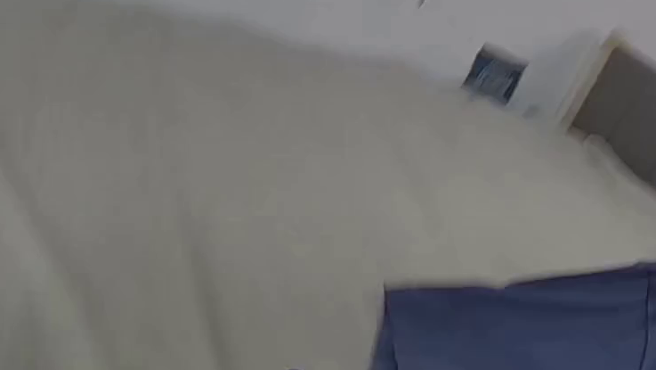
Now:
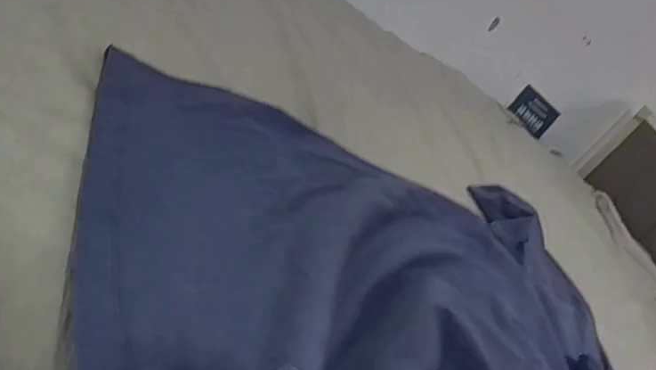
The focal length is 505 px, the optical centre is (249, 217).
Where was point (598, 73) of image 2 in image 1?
[553, 10]
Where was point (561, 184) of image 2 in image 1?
[540, 151]
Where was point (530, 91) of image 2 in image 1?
[486, 52]
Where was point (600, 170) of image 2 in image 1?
[584, 113]
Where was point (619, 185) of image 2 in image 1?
[608, 124]
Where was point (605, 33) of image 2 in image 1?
out of view
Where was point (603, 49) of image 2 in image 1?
out of view
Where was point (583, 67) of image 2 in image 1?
[535, 9]
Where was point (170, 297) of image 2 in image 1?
out of view
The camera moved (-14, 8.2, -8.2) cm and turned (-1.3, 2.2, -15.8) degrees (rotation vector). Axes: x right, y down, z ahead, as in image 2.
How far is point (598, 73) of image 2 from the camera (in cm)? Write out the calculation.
In image 1: (553, 10)
Lens distortion: too large to triangulate
Estimated depth ≈ 123.9 cm
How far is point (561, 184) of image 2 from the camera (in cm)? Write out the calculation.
In image 1: (540, 151)
Lens distortion: too large to triangulate
Estimated depth ≈ 104.5 cm
